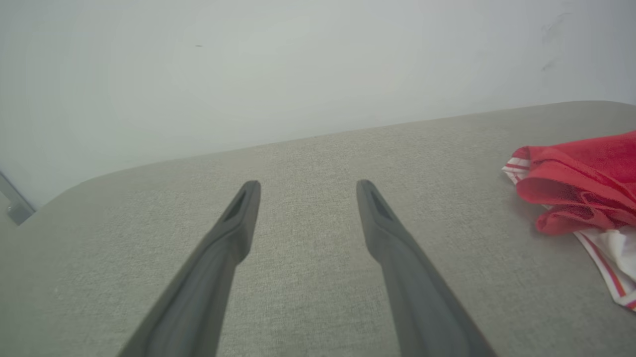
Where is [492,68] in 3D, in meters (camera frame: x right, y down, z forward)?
(0.443, -0.260, 0.603)

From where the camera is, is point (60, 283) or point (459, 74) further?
point (459, 74)

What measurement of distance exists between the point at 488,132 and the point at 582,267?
23.9cm

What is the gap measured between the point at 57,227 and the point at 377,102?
63.0 centimetres

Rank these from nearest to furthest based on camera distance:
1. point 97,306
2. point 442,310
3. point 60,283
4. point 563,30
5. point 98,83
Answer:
point 442,310, point 97,306, point 60,283, point 98,83, point 563,30

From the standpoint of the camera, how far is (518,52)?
0.59m

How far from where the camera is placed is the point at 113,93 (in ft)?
1.73

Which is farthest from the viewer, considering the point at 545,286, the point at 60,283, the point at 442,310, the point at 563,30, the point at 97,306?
the point at 563,30

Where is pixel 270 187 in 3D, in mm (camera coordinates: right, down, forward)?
(-60, 22, 302)

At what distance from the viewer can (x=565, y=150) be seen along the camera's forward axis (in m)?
0.21

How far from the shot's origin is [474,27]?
0.55m

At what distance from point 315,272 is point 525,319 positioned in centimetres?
14.7

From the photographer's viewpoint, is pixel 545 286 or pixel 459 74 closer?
pixel 545 286

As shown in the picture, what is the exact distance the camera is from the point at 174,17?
1.540ft

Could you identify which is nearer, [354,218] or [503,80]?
[354,218]

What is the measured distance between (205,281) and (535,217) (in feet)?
0.90

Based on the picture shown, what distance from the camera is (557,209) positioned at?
19.6 centimetres

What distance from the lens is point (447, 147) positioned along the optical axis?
33.6 cm

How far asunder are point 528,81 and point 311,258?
780 millimetres

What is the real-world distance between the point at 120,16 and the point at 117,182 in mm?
340

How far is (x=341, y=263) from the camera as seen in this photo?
0.20 m

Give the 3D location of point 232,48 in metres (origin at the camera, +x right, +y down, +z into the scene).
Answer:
(-0.181, -0.259, 0.511)

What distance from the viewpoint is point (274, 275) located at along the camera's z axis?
7.84 inches
